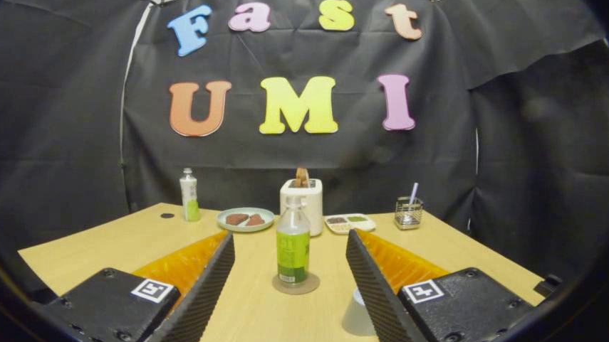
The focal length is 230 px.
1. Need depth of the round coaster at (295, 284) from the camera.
38.4 centimetres
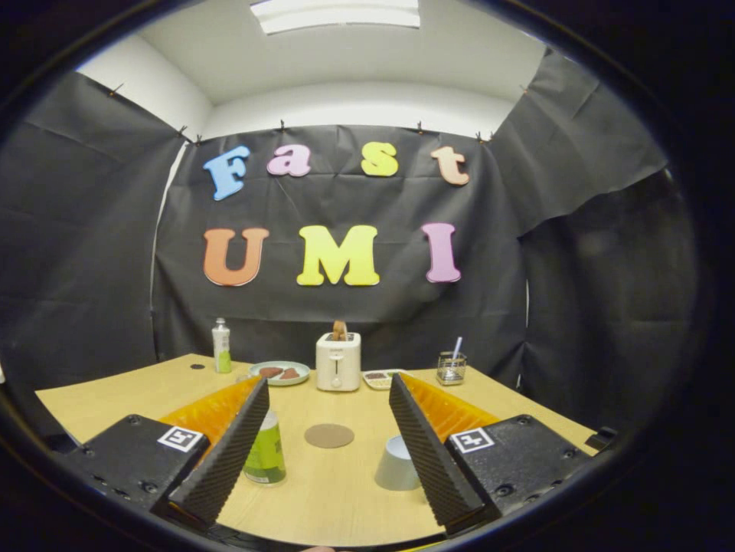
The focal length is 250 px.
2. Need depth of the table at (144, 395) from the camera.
32.7 centimetres
